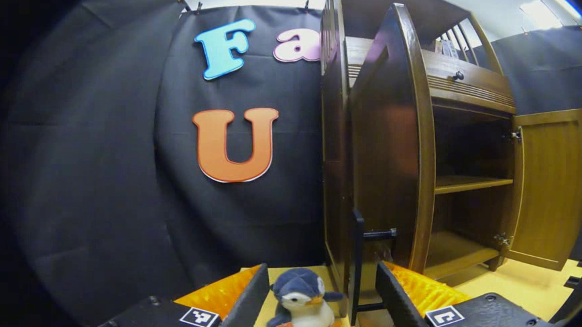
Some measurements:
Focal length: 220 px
For the point at 242,224 versus the toy penguin at 303,305, closer to the camera is the toy penguin at 303,305.
For the point at 294,234 versus the point at 488,140, closer to the camera is the point at 488,140.
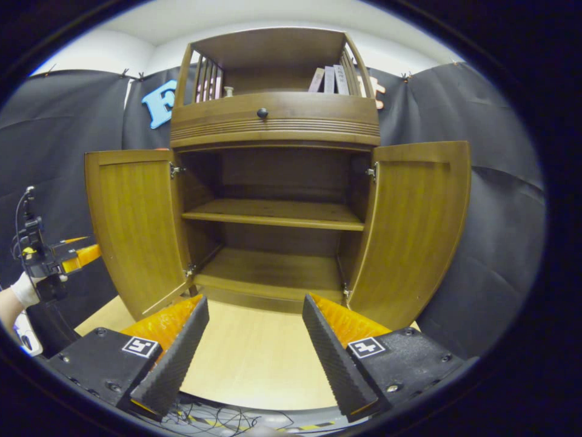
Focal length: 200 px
For the point at 351,335 versus the point at 225,100, closer to the camera is the point at 351,335.
For the point at 197,266 versus the point at 243,132, closer to the camera is the point at 243,132.
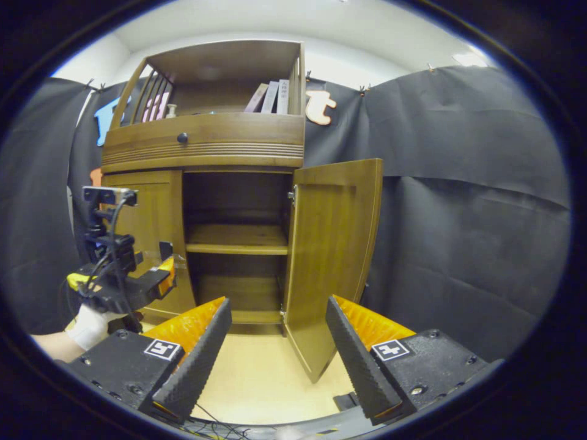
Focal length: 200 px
For the point at 167,203 versus the point at 359,267, closer to the camera is the point at 359,267.
For the point at 247,182 versus the shoe cabinet at 228,244, closer to the camera is the shoe cabinet at 228,244.
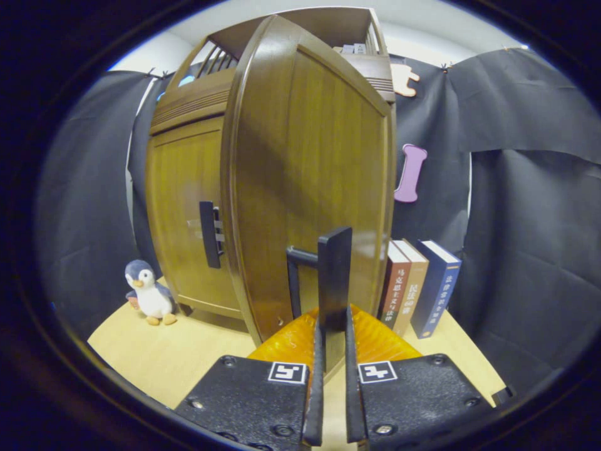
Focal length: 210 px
For the point at 380,260 versus the point at 467,136, closer to the camera is the point at 380,260.
